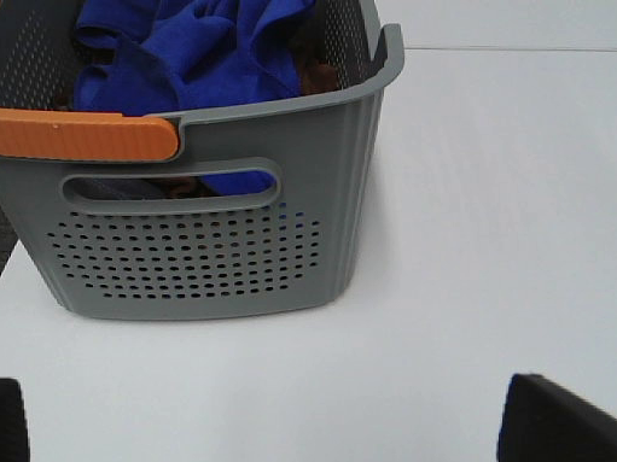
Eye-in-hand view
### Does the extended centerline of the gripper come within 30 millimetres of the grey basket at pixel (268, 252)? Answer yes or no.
No

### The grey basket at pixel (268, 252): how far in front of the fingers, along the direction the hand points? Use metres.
0.263 metres

